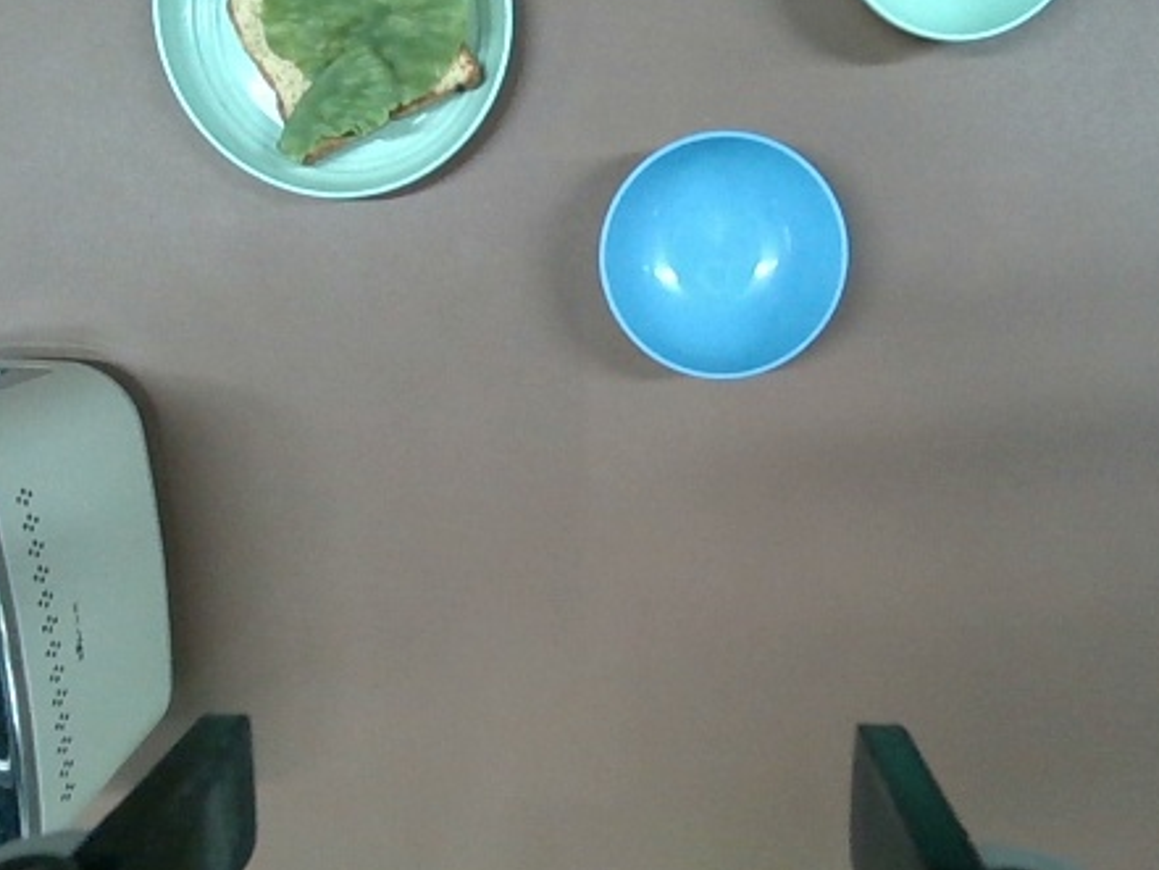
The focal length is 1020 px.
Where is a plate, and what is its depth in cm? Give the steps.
Pixel: (216, 80)
Edge pixels: (153, 9), (511, 9)
Apparent size = 511 - 153 = 358 px
True size: about 19.7 cm
Distance = focal length * true size / apparent size = 1020 * 19.7 / 358 = 56.1 cm
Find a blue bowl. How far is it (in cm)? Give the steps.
Pixel: (724, 251)
Edge pixels: (600, 254), (847, 254)
Apparent size = 847 - 600 = 247 px
True size: about 13.6 cm
Distance = focal length * true size / apparent size = 1020 * 13.6 / 247 = 56.2 cm
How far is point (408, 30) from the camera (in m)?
0.552
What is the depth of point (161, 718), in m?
0.643
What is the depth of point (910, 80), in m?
0.590
